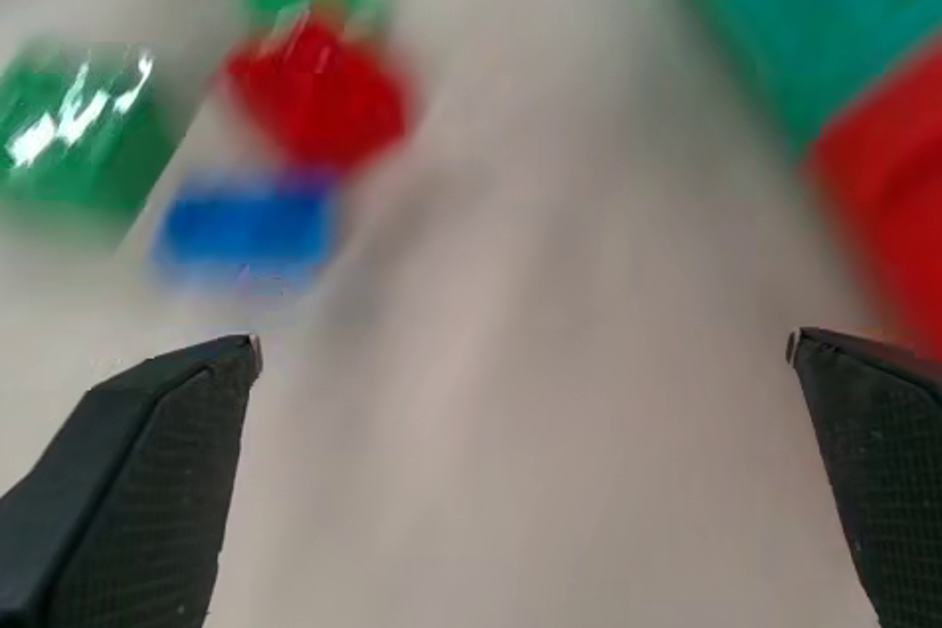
Input: How far should the jaws open to grab the red block at 319,92 in m? Tell me briefly.
Output: 0.03 m or so.
